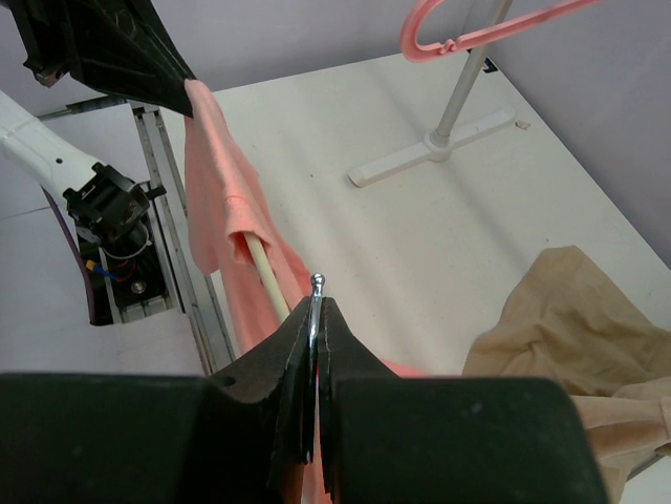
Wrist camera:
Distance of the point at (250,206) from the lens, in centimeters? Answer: 20.6 cm
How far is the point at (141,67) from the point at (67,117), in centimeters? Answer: 59.3 cm
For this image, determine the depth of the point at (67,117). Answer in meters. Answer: 0.727 m
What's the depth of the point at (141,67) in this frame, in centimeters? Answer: 26.7 cm
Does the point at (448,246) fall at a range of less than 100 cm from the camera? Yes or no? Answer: yes
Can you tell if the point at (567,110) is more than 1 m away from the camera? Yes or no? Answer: no
